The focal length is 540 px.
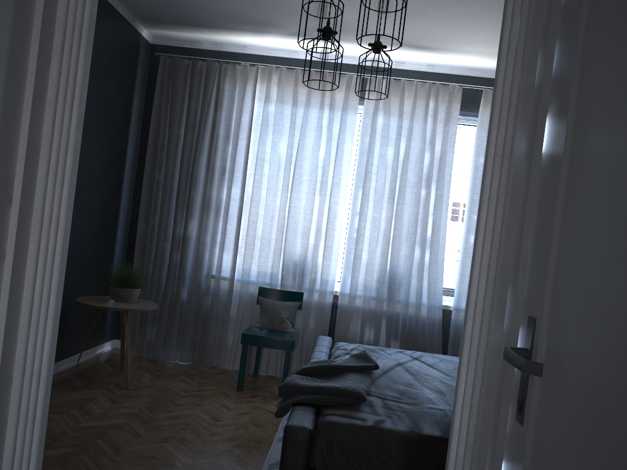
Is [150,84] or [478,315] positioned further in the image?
[150,84]

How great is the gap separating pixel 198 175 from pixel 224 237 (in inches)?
25.0

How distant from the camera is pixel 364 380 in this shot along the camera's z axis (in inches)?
99.9

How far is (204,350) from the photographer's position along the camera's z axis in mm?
4936

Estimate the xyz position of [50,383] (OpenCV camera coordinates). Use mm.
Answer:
(-643, 342, 1327)

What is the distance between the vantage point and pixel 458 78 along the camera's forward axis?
5012 mm

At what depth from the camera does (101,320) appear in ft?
16.1

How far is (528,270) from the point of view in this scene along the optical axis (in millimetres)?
1127

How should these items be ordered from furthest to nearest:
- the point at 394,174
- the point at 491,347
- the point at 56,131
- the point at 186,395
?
1. the point at 394,174
2. the point at 186,395
3. the point at 56,131
4. the point at 491,347

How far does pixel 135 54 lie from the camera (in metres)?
4.92

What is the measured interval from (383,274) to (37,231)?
3.75 m

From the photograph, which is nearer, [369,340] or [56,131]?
[56,131]

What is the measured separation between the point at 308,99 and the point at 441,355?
2.53 m

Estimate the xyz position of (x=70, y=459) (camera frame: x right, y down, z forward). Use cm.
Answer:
(-124, 110, 278)

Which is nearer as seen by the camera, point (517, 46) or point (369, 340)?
point (517, 46)

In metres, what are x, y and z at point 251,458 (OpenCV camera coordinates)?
(-0.35, 1.21, 3.06)

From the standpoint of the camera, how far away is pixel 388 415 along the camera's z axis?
228 cm

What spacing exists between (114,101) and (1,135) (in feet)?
12.3

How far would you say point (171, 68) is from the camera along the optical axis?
5.02 meters

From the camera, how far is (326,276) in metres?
4.83

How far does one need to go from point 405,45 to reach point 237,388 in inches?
125

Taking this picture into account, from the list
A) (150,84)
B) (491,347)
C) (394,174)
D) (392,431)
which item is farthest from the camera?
(150,84)

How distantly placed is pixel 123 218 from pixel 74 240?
0.88 metres
